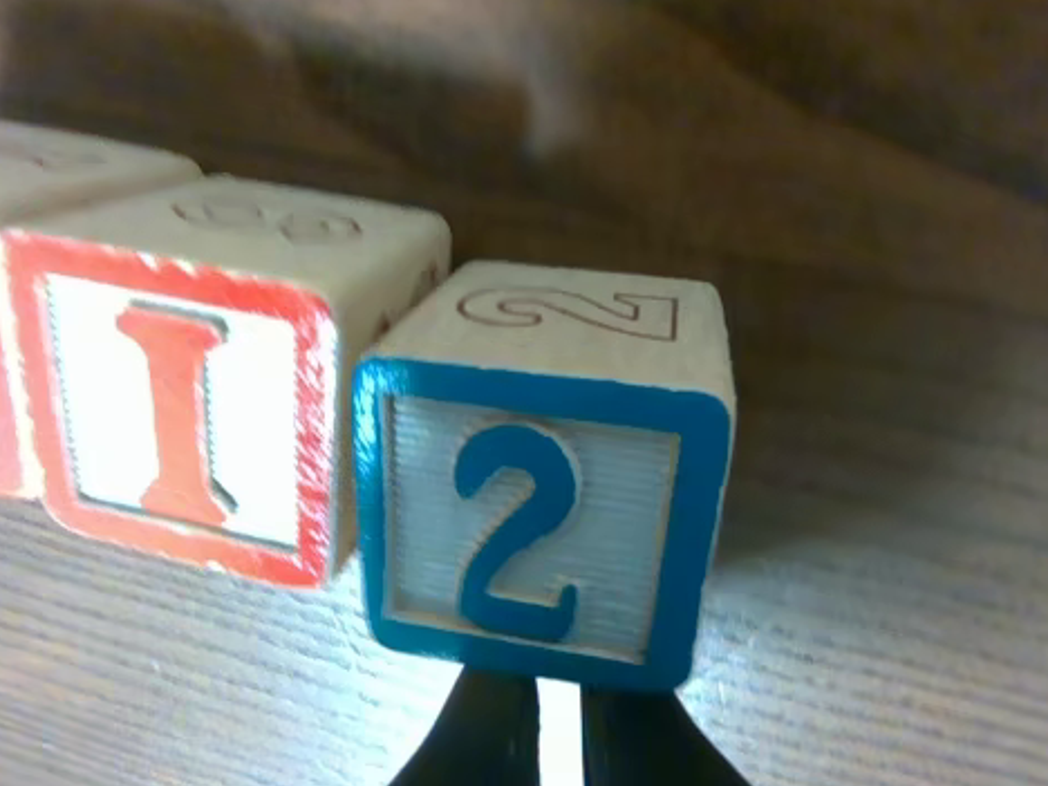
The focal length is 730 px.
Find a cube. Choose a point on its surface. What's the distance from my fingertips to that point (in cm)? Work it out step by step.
Where the fingertips would meet: pixel (535, 650), depth ≈ 9.5 cm
Cube: pixel (547, 384), depth ≈ 5.4 cm
Forward = object depth - fingertip depth = 5.4 - 9.5 = -4.1 cm
Right of the fingertips ≈ 0.1 cm
Down from the fingertips ≈ -3.5 cm
Total distance = sqrt(forward^2 + right^2 + down^2) = sqrt((-4.1)^2 + 0.1^2 + (-3.5)^2) = 5.4 cm
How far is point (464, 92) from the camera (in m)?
0.076
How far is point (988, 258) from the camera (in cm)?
7.3
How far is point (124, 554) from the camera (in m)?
0.112
